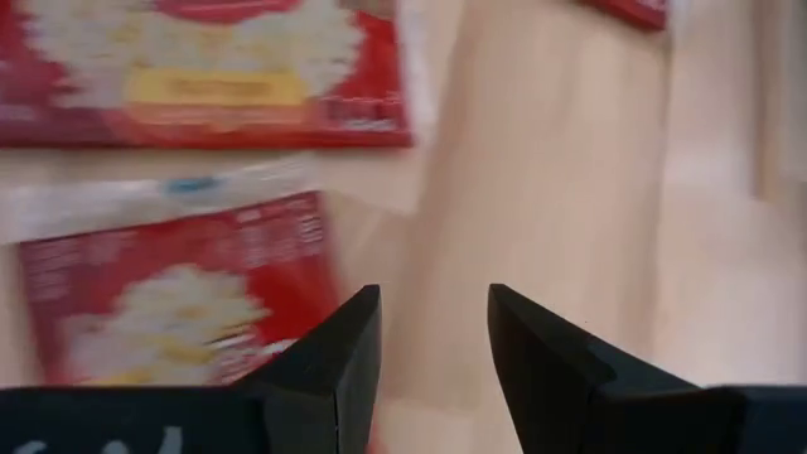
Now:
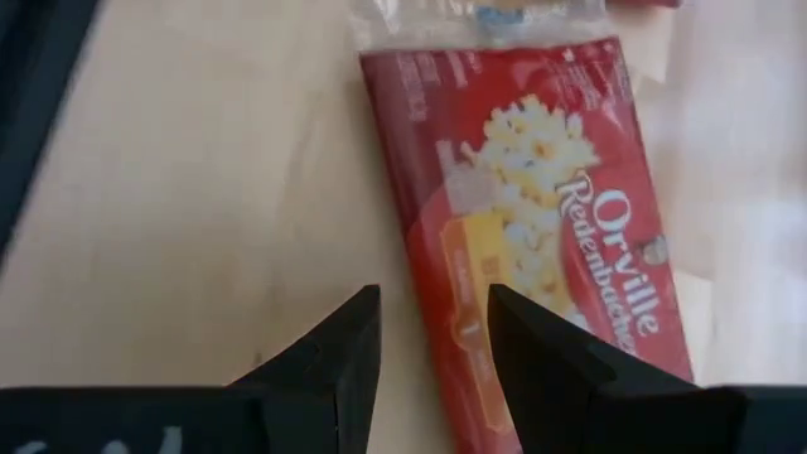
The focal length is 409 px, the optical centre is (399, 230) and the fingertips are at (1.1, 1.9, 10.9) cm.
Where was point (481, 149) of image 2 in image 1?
[115, 318]
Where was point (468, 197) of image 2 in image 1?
[94, 363]
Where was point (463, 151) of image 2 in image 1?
[93, 323]
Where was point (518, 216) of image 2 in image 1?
[155, 374]
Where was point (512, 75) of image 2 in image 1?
[167, 245]
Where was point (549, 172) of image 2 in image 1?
[196, 331]
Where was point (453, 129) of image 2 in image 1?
[86, 303]
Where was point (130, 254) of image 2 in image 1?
out of view
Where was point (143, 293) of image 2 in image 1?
out of view
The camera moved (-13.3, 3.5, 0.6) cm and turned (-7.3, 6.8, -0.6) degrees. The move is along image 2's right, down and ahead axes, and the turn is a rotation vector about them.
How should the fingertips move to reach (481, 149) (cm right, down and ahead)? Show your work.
Same point in image 1: (115, 318)
Lens distortion: small
With the camera's turn undone = (115, 318) rotated by (7.3, -6.8, 0.6) degrees = (42, 267)
Disparity in x = 42 − 481 = -439 px
Pixels from centre = 42 − 399 = -357 px
Depth = (focal length × move right − pixels from centre × move ahead) ÷ disparity = (409 × (-13.3) − (-357) × 0.6) ÷ (-439) = (-5439.7 − (-214.2)) ÷ (-439) = -5225.5 ÷ (-439) = 11.9 cm
Right of the camera = (x − centre x) × depth ÷ focal length = (481 − 399) × 11.9 ÷ 409 = 2.4 cm
Down from the camera = (y − centre y) × depth ÷ focal length = (149 − 230) × 11.9 ÷ 409 = -2.4 cm
Offset = (right, down, depth) − fingertips = (2.4, -2.4, 11.9) − (1.1, 1.9, 10.9) = (1.3, -4.3, 1.0) cm
Between the fingers? no
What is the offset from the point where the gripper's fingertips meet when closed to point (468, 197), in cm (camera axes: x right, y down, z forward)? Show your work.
Same point in image 1: (94, 363)
Lens distortion: small
With the camera's turn undone = (94, 363) rotated by (7.3, -6.8, 0.6) degrees = (22, 314)
Disparity in x = 22 − 468 = -446 px
Pixels from centre = 22 − 399 = -377 px
Depth = (focal length × move right − pixels from centre × move ahead) ÷ disparity = (409 × (-13.3) − (-377) × 0.6) ÷ (-446) = (-5439.7 − (-226.2)) ÷ (-446) = -5213.5 ÷ (-446) = 11.7 cm
Right of the camera = (x − centre x) × depth ÷ focal length = (468 − 399) × 11.7 ÷ 409 = 2.0 cm
Down from the camera = (y − centre y) × depth ÷ focal length = (197 − 230) × 11.7 ÷ 409 = -0.9 cm
Offset = (right, down, depth) − fingertips = (2.0, -0.9, 11.7) − (1.1, 1.9, 10.9) = (0.9, -2.8, 0.8) cm
Between the fingers? no
